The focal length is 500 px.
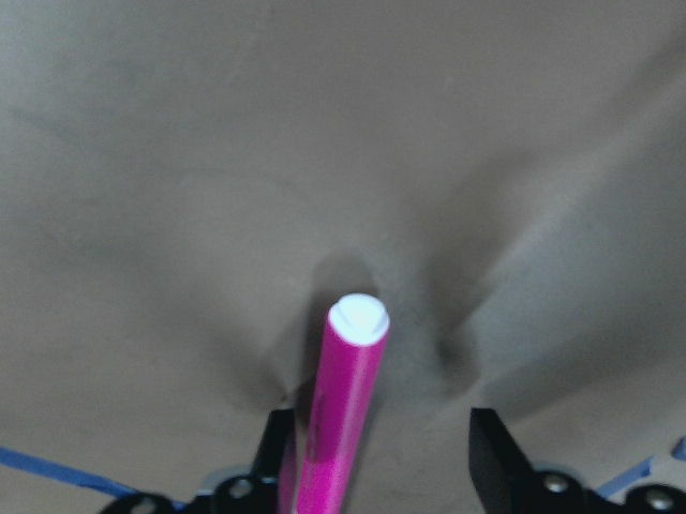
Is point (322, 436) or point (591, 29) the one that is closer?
point (591, 29)

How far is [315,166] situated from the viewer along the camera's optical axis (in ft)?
0.35

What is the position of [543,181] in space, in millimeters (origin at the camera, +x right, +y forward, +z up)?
(44, 112, 16)

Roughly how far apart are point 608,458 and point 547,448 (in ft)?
0.09

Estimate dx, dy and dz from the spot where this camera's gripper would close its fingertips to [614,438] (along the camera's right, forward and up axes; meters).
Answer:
(0.082, 0.013, -0.005)

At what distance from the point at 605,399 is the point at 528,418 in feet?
0.08

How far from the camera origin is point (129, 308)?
0.13m

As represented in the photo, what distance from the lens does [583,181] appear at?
112mm

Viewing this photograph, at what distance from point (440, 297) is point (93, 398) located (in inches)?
4.14

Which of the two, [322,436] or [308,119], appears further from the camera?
[322,436]

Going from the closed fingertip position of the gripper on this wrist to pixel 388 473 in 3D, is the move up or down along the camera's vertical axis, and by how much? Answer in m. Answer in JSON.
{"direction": "down", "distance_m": 0.019}

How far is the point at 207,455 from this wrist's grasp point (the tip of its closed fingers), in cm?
5.9

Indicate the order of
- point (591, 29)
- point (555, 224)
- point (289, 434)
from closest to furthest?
point (591, 29), point (555, 224), point (289, 434)

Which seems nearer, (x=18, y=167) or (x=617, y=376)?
(x=18, y=167)

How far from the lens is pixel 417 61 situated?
0.311 ft

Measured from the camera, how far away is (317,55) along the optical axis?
93 millimetres

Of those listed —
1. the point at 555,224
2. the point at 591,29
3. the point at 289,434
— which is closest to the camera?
the point at 591,29

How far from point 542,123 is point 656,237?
0.05 meters

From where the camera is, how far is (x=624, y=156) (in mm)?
109

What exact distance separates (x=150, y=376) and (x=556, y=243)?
11.6cm

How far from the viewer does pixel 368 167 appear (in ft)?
0.35

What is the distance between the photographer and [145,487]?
0.17 meters

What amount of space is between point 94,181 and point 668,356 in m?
0.16

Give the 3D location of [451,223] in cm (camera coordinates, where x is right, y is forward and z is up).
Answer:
(2.4, 11.7, 0.7)

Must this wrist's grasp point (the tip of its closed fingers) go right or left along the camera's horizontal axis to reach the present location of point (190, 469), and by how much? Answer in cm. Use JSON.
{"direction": "left", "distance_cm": 6.5}

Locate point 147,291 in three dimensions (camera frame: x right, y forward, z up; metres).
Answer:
(-0.050, 0.124, -0.009)

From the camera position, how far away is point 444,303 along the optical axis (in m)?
0.13
